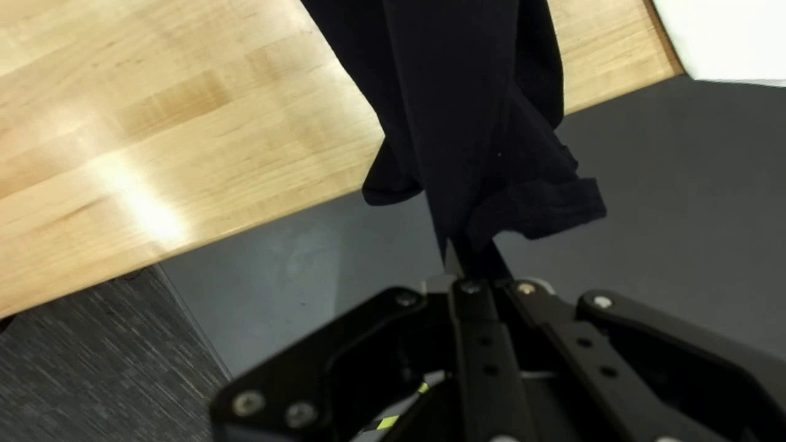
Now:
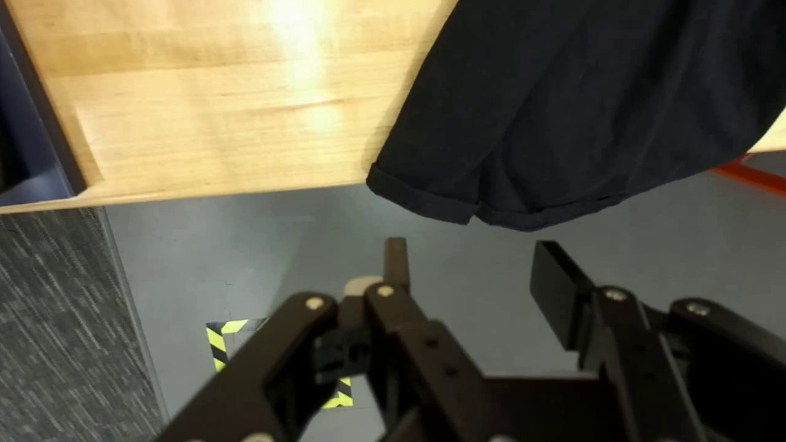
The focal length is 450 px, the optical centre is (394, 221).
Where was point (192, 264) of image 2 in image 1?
[252, 310]
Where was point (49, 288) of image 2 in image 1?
[150, 354]
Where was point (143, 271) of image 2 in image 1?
[216, 324]
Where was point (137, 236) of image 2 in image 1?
[201, 295]
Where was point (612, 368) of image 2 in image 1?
on the gripper
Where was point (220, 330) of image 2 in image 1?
hidden
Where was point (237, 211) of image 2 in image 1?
[274, 254]
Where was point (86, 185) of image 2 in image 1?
out of view
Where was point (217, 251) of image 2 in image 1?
[268, 293]
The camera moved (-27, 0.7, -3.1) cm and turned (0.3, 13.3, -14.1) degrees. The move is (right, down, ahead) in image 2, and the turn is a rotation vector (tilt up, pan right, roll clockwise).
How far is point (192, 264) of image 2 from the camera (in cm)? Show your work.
Match in image 1: (252, 310)
Lens distortion: small
Without the rotation = (252, 310) rotated by (-0.3, -13.3, 14.1) degrees = (106, 267)
Parallax in x = 106 - 192 = -86 px
Pixels from centre = 106 - 394 = -288 px
Depth = (focal length * move right - pixels from centre * move ahead) / parallax = (450 * (-27) - (-288) * (-3.1)) / (-86) = (-12150 - 892.8) / (-86) = -13042.8 / (-86) = 151.7 cm
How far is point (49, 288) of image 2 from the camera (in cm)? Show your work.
Match in image 1: (150, 354)
Lens distortion: small
Without the rotation = (150, 354) rotated by (-0.3, -13.3, 14.1) degrees = (-40, 292)
Parallax in x = -40 - 49 = -89 px
Pixels from centre = -40 - 394 = -434 px
Depth = (focal length * move right - pixels from centre * move ahead) / parallax = (450 * (-27) - (-434) * (-3.1)) / (-89) = (-12150 - 1345.4) / (-89) = -13495.4 / (-89) = 151.6 cm
